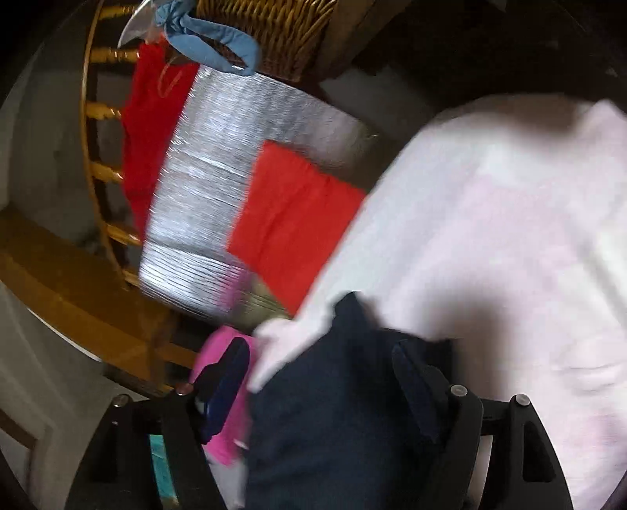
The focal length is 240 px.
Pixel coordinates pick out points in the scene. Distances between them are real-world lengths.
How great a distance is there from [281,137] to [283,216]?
269 millimetres

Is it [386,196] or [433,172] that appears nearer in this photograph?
[433,172]

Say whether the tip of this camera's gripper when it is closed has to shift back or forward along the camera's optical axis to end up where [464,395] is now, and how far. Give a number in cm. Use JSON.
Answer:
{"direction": "back", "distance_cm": 6.6}

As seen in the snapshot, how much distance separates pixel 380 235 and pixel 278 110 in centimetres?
53.9

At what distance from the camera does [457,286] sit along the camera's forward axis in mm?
221

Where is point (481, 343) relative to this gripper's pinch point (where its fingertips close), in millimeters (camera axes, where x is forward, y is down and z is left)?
(44, 23, -144)

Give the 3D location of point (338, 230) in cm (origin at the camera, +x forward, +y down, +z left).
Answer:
(60.4, -11.5, -5.4)

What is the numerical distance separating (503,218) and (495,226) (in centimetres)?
1.2

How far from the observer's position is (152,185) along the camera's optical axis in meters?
0.69

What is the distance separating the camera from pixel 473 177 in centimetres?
23.5

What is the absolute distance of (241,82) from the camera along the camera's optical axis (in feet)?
1.74

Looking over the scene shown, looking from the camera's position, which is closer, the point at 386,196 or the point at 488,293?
the point at 488,293

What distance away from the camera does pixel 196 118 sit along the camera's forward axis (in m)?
0.58

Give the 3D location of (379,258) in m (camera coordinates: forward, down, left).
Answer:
(0.381, -0.029, -0.101)

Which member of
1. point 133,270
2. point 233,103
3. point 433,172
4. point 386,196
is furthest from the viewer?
point 133,270

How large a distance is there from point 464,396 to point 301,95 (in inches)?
31.52

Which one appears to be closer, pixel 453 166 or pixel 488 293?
pixel 488 293

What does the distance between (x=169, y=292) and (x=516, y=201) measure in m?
1.16

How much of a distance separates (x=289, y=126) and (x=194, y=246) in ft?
1.83

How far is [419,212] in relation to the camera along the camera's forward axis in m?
0.33

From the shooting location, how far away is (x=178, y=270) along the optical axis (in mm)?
887

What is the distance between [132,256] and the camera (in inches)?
36.57

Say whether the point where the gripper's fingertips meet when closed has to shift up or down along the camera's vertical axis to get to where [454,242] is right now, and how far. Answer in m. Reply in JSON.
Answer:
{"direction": "up", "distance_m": 0.076}

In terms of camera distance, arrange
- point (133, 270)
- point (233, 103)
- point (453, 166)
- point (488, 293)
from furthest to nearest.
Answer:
point (133, 270)
point (233, 103)
point (453, 166)
point (488, 293)

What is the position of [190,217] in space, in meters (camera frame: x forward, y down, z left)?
(0.780, -0.214, 0.465)

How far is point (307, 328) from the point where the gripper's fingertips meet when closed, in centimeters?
42.6

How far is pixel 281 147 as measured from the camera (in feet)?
2.21
